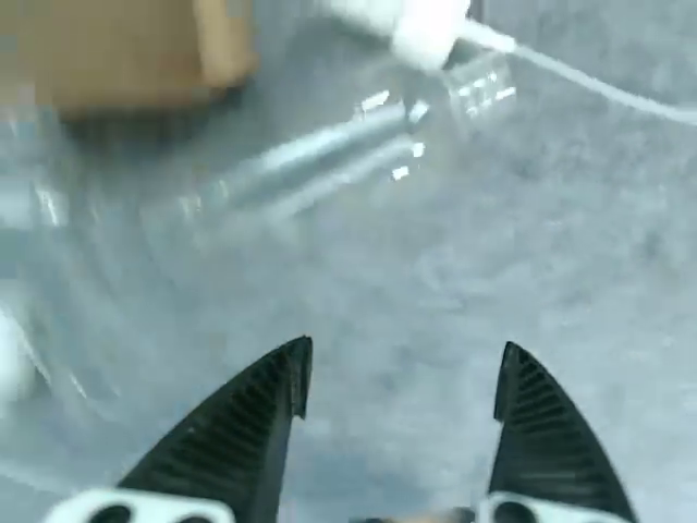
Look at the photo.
A string stretched from the surface at [229, 236] to the surface at [444, 298] would measure 3.4 inches.
A string stretched from the surface at [22, 271] to the surface at [400, 136] would measure 6.2 inches.
A string stretched from the surface at [341, 302] to the surface at [114, 388] would measure 4.3 inches.
The camera sees the surface at [444, 298] at a depth of 7.5 inches.
Subtracting the depth of the surface at [229, 236] from that of the surface at [114, 388] gives 1.3 inches.
